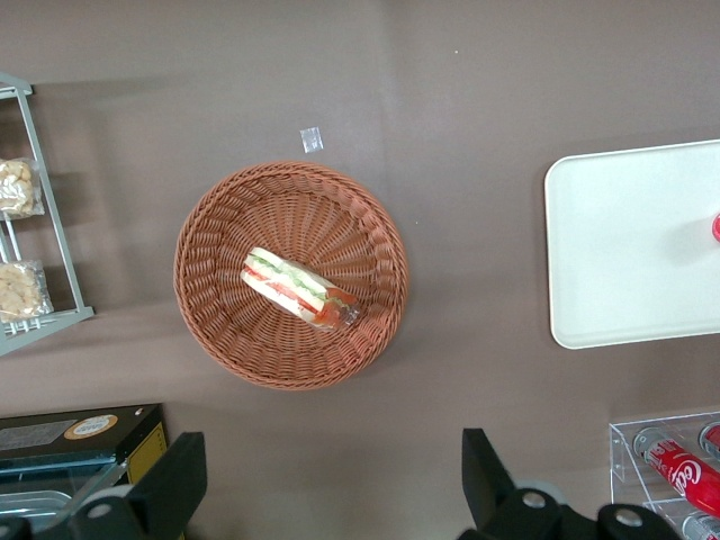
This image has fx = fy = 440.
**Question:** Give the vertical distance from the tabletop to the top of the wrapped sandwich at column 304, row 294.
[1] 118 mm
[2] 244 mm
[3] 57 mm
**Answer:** [1] 118 mm

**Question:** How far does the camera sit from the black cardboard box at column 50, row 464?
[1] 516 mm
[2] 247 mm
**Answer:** [1] 516 mm

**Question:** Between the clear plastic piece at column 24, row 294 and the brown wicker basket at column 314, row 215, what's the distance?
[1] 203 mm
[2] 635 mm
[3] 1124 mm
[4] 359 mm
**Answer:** [4] 359 mm

